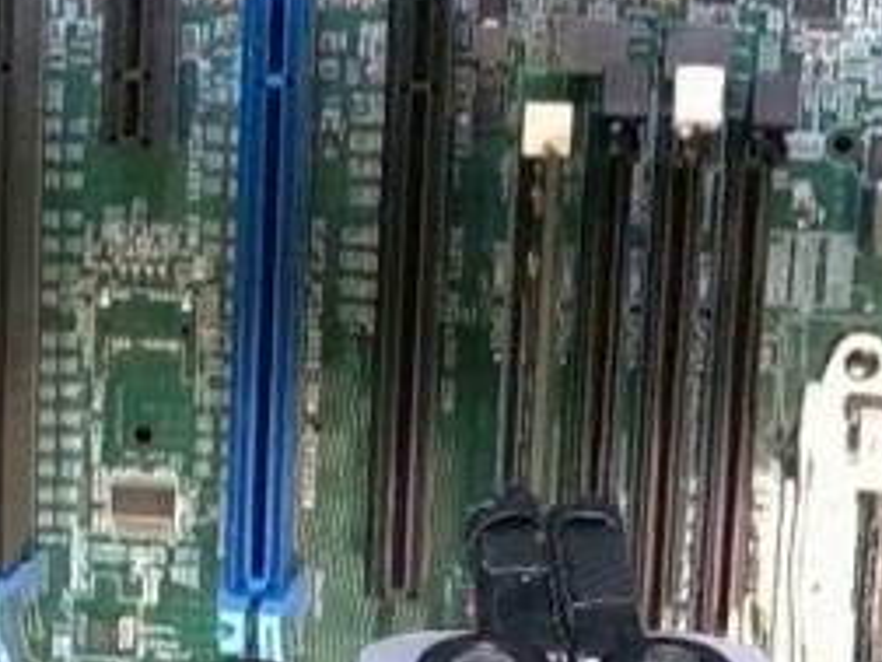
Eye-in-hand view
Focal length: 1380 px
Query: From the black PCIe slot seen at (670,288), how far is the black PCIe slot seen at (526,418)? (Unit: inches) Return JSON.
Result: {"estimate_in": 1.1}
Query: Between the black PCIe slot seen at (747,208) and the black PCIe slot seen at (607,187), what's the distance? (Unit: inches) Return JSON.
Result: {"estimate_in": 0.8}
